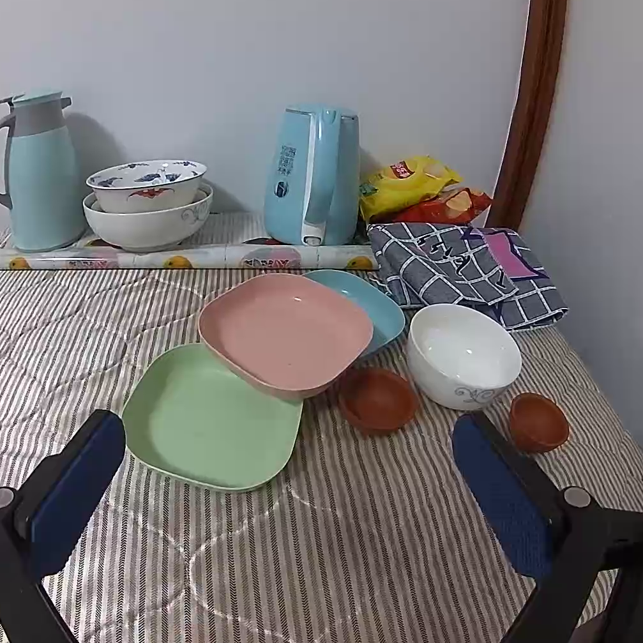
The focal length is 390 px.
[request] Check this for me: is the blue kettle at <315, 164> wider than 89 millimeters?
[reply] yes
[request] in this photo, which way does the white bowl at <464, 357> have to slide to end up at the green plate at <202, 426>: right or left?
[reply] left
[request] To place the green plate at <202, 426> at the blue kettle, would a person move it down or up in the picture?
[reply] up
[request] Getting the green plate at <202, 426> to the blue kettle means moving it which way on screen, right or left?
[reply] right
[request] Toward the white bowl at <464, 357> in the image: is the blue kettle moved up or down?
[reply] down
